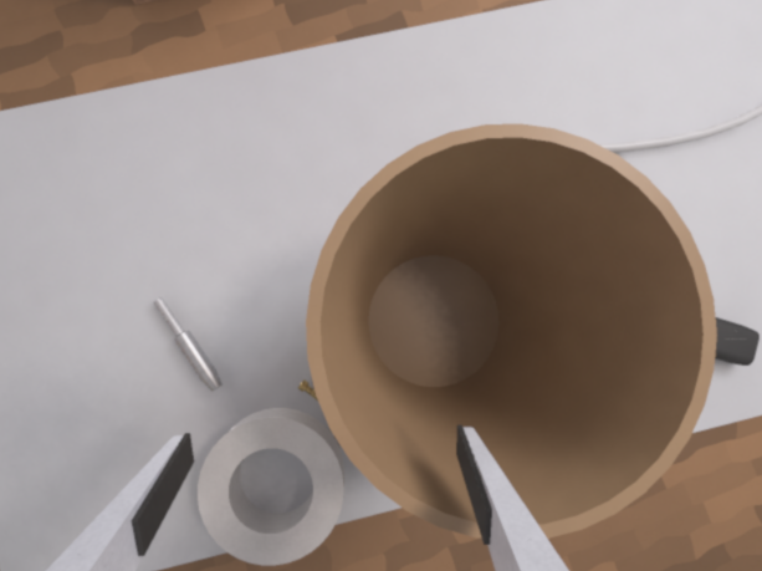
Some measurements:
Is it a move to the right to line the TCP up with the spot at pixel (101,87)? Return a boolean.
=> false
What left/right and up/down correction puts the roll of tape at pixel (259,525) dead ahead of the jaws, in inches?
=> left 1.3 and down 3.0
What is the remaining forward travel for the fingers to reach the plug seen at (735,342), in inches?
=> 3.5
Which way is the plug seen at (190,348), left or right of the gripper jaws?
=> left
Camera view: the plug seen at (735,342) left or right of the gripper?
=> right
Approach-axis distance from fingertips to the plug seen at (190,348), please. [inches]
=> 3.4
